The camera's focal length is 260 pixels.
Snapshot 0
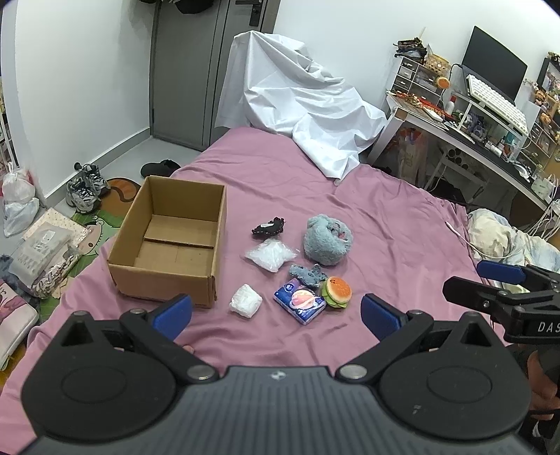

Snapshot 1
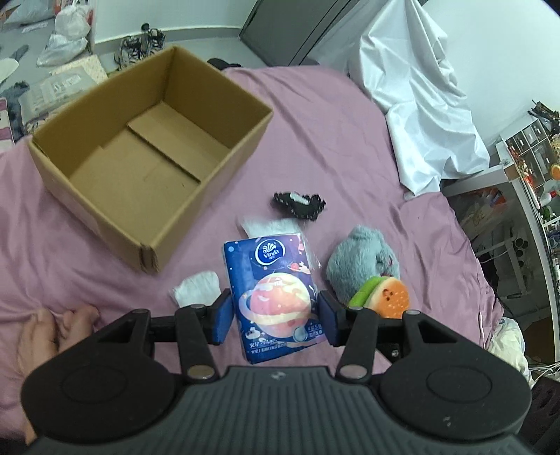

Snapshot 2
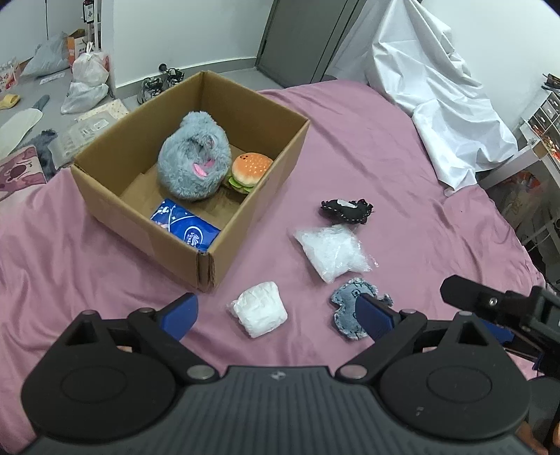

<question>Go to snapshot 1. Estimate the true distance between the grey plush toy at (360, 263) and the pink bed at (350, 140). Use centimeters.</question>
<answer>28.6</answer>
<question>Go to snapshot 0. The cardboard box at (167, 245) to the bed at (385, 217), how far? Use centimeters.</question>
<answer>49.8</answer>
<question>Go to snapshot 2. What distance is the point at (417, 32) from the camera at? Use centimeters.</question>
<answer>52.7</answer>
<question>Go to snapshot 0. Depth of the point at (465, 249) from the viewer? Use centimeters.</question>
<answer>60.9</answer>
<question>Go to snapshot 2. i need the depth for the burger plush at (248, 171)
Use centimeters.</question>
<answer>27.3</answer>
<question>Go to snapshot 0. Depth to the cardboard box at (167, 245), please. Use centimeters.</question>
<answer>44.5</answer>
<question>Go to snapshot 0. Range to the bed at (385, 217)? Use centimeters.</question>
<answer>60.8</answer>
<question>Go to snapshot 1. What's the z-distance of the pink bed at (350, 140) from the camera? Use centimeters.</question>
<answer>45.8</answer>
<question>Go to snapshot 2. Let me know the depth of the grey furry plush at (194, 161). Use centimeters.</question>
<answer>24.4</answer>
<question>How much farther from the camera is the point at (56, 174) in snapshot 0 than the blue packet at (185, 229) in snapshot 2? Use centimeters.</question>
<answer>72.2</answer>
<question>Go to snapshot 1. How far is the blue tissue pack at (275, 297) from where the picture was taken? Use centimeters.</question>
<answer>13.3</answer>
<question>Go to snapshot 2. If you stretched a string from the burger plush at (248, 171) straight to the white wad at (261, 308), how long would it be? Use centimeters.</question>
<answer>14.2</answer>
